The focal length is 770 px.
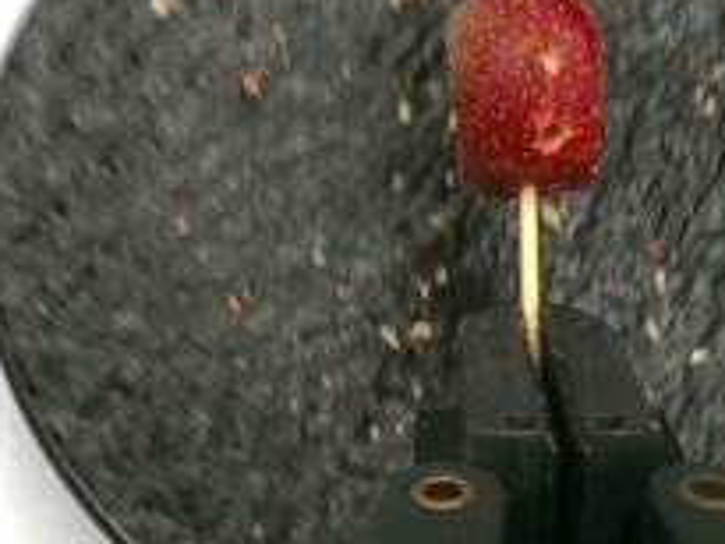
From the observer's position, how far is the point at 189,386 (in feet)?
0.423

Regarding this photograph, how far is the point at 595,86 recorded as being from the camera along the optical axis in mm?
99

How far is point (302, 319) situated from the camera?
0.140 metres

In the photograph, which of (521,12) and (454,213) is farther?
(454,213)

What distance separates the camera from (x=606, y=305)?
144mm

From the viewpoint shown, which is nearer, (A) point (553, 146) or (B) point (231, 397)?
(A) point (553, 146)

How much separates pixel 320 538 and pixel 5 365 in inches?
2.18

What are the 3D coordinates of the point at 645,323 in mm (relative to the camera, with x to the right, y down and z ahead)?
(54, 10, 142)

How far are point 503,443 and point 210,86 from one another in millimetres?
110

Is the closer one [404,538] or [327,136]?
[404,538]

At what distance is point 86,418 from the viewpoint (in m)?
0.122

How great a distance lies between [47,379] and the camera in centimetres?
12.4

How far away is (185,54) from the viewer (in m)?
0.163

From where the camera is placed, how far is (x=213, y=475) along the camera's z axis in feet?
0.396

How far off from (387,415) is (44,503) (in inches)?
2.43

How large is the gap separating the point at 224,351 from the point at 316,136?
50 mm

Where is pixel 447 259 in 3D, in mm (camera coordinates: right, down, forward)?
(17, -2, 148)
